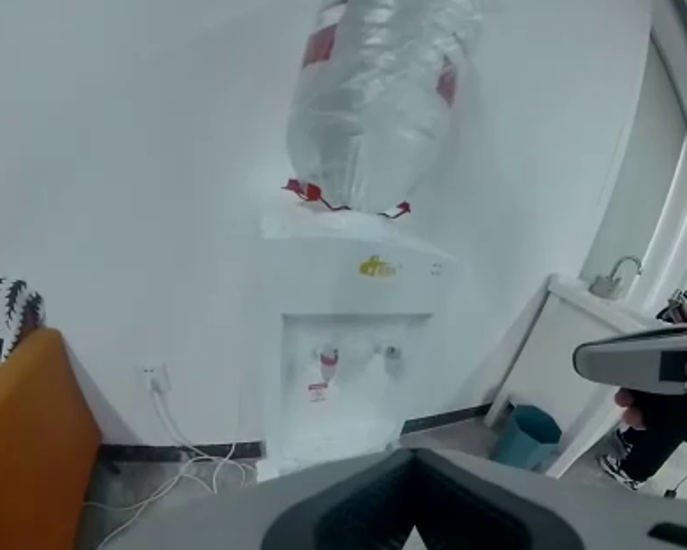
How much further away from here is the spot at (261, 182) than the spot at (347, 231) (millimeters)?
=> 204 mm.
Is the distance from the camera to the spot at (566, 272) smaller than the distance from the camera to the spot at (439, 214)? True or false?
=> False.
What distance separates the spot at (474, 175) from the camera (millimeters)?
=> 649 mm.
Distance, the spot at (261, 182) to the spot at (506, 122) (millimeters)?
=> 641 mm.
Find the distance between the spot at (460, 249) and the camera. (Unit: millimeters)
=> 725 mm.
Find the depth of the spot at (506, 122). (Unit: millimeters)
=> 608 mm.
